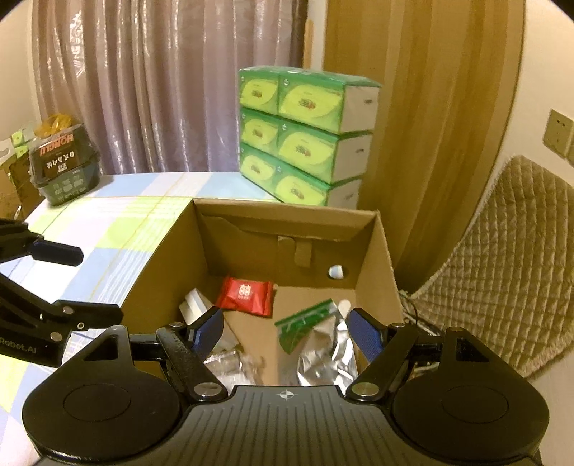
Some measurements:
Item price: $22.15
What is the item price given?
$22.15
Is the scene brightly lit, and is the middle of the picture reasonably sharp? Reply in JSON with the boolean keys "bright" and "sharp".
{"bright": true, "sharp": true}
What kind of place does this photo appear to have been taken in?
It is an indoor room with curtains and a table covered in a pale, multicoloured pattern.
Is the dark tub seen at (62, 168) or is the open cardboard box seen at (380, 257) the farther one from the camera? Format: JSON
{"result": "dark tub"}
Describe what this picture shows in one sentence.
A black gripper is in front of an open cardboard box holding a few packets, with a stack of green and white boxes behind it and curtains in the background.
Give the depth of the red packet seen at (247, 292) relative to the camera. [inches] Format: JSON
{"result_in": 13}
